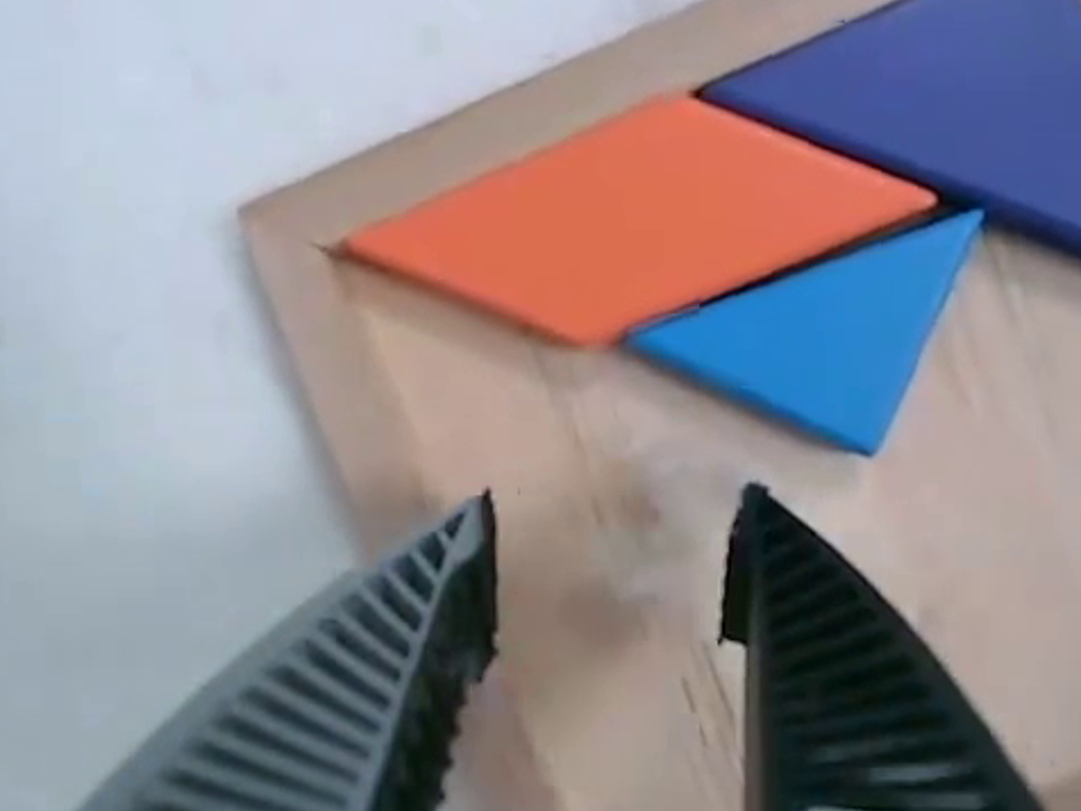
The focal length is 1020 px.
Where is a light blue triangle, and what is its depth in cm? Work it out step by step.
Location: (827, 339)
Opposite edges: (799, 268), (868, 453)
Span in pixels = √((868 − 799)² + (453 − 268)²) = 197 px
True span ≈ 2.4 cm
Distance = focal length × true span / span in pixels = 1020 × 2.4 / 197 = 12.4 cm
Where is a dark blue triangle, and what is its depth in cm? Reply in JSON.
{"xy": [975, 87], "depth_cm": 12.7}
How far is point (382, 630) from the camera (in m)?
0.102
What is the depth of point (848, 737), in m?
0.086
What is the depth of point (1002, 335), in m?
0.132
